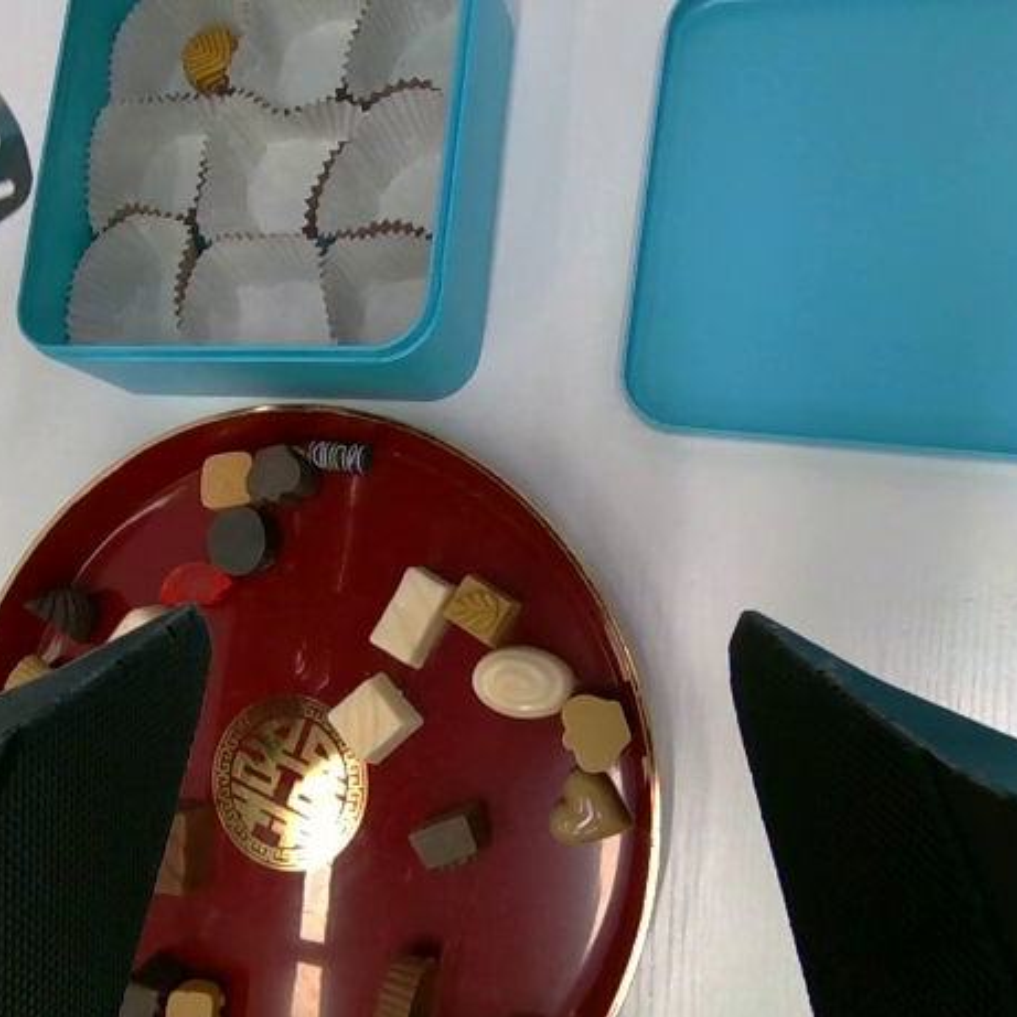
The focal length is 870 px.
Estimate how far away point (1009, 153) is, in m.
0.310
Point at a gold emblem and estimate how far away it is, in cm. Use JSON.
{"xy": [290, 784], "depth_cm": 34.8}
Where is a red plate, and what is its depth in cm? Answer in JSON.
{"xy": [534, 927], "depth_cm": 31.4}
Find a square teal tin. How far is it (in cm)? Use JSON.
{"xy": [431, 358], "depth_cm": 31.9}
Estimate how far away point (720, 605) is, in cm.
31.6
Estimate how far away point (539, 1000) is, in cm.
31.0
